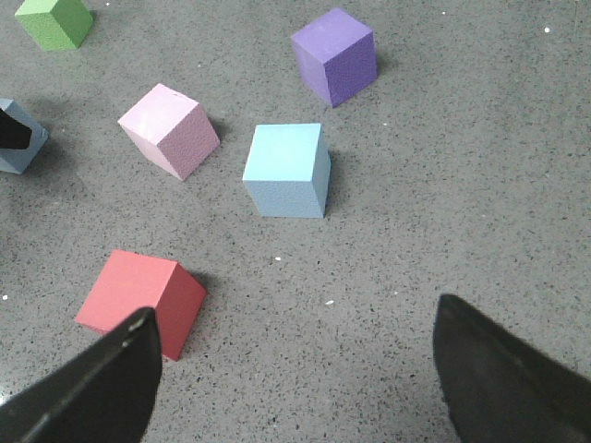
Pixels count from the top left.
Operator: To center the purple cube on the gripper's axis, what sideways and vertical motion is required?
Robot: 3.4cm to the right and 6.3cm up should do it.
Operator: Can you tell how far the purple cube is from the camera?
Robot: Looks like 43.8cm.
